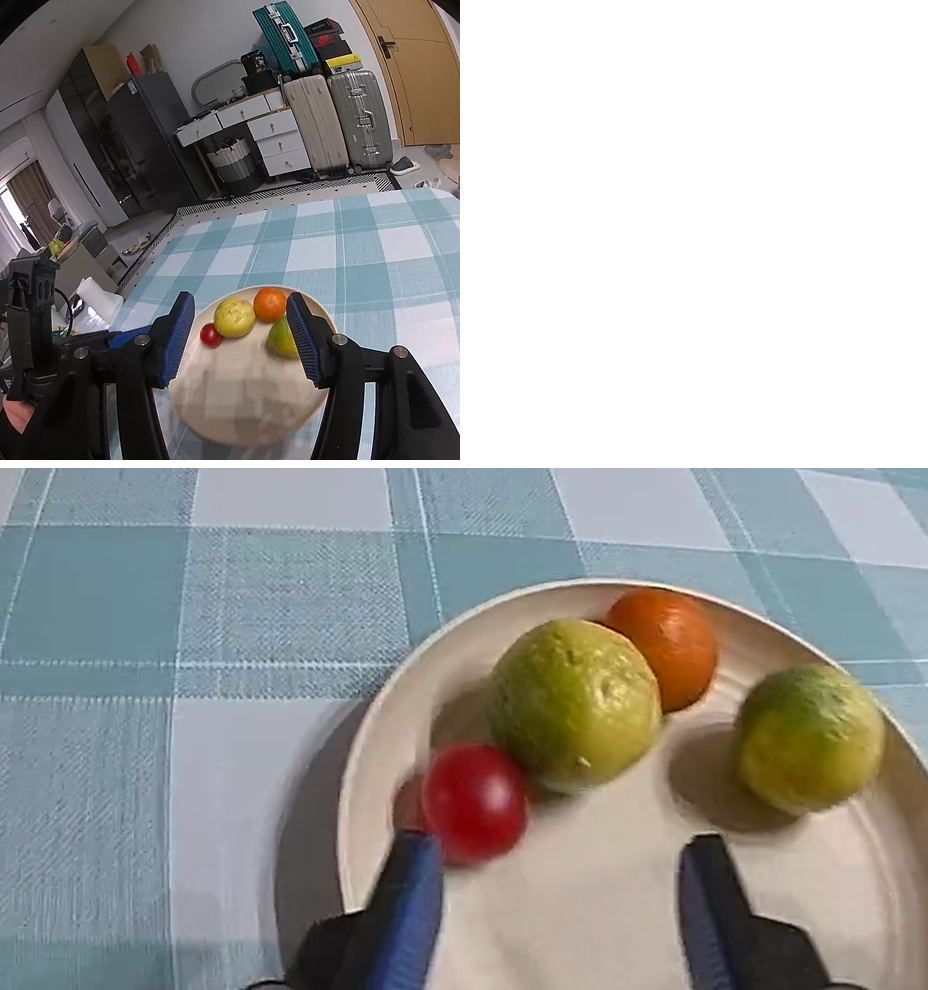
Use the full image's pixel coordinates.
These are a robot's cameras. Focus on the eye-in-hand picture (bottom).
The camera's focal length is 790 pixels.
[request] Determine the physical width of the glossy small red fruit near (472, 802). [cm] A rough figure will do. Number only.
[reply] 3
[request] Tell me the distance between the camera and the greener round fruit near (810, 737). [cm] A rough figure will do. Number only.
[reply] 22
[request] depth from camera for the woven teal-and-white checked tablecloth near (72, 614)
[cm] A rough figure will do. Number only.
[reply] 22
